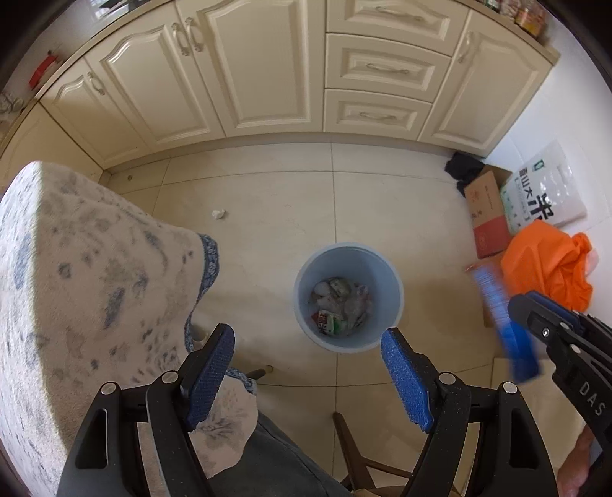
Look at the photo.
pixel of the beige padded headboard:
beige padded headboard not found
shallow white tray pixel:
not found
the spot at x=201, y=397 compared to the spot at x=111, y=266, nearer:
the spot at x=201, y=397
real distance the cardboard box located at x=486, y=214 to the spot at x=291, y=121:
0.828 m
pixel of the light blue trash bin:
x=349, y=260
